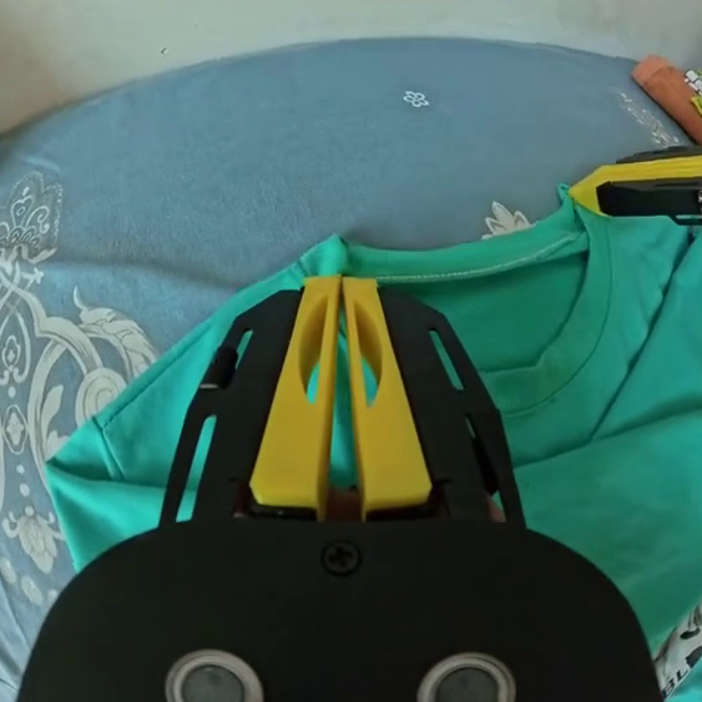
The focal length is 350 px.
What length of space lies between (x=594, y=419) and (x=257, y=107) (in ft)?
1.247

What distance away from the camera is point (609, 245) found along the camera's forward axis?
0.780ft

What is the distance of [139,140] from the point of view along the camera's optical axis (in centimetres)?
25.3

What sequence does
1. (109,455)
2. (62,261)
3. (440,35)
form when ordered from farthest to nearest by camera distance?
(440,35)
(62,261)
(109,455)

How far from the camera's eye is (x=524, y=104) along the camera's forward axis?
303 mm

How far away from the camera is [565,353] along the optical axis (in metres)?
0.215

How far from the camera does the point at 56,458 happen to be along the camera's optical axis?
0.567 feet

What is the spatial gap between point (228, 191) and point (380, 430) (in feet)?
0.787

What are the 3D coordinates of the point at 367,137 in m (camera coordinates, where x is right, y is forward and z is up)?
(0.015, 0.265, 0.183)

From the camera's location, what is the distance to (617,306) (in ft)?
0.744

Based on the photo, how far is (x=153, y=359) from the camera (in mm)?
207

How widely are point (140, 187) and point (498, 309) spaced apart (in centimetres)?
29.7

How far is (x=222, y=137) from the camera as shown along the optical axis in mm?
257

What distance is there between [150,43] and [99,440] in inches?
16.21

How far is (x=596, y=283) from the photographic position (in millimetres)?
229

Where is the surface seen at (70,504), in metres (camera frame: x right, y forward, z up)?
(-0.166, 0.162, -0.101)

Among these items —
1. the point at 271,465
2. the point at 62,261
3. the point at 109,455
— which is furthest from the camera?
the point at 62,261

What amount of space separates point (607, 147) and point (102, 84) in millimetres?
620

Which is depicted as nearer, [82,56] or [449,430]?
[449,430]

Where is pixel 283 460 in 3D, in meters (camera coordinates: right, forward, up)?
(-0.014, 0.071, -0.023)

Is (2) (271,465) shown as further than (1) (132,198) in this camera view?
No

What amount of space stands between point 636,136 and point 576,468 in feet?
1.489

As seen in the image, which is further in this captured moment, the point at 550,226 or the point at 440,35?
the point at 440,35
